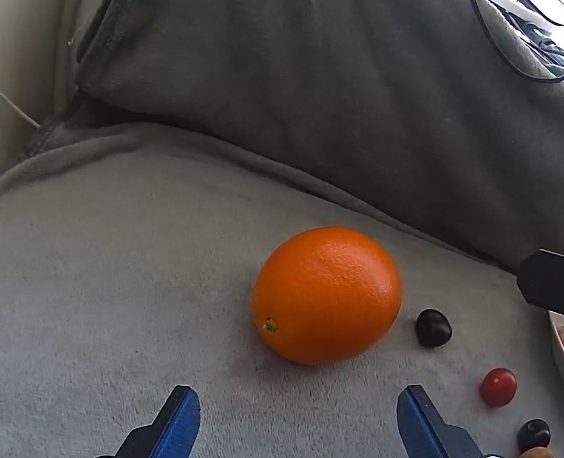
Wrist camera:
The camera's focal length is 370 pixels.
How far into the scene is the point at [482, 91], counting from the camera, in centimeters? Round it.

21 cm

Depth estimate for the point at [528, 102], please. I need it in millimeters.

201 mm

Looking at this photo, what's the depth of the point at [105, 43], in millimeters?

194 mm

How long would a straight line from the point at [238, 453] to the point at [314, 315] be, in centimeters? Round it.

7 cm

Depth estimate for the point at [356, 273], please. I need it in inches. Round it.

6 in

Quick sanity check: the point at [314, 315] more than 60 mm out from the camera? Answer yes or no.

yes

